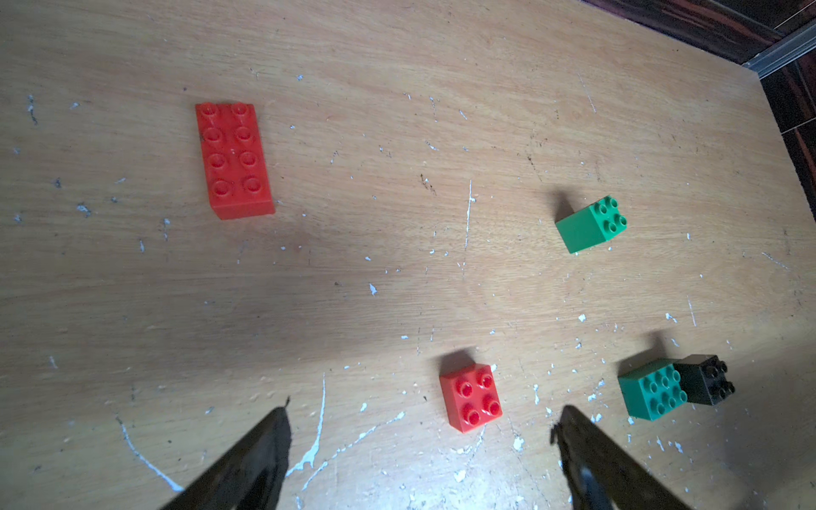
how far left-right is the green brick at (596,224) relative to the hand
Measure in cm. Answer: For the green brick at (596,224): 15.2 centimeters right.
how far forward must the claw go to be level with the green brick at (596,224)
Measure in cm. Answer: Roughly 16.7 centimeters ahead of the tips.
